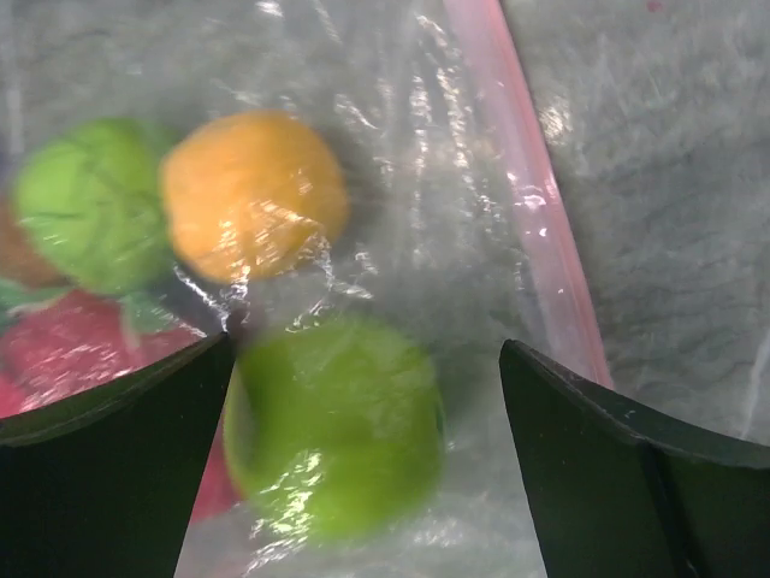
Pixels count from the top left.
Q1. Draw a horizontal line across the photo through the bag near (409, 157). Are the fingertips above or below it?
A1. Below.

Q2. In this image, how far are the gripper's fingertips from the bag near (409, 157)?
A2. About 3.1 inches.

